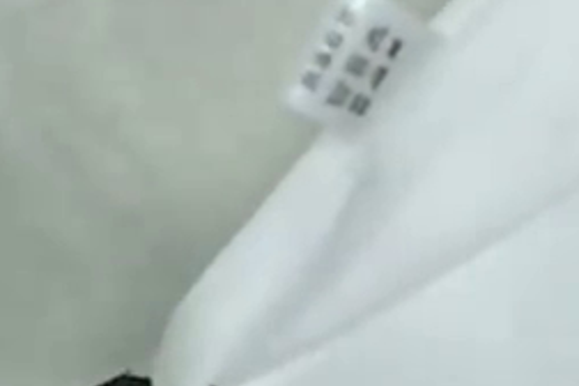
### Can you tell how far the small sewn label near (x=368, y=44) is from the camera in inches? Round it.
6

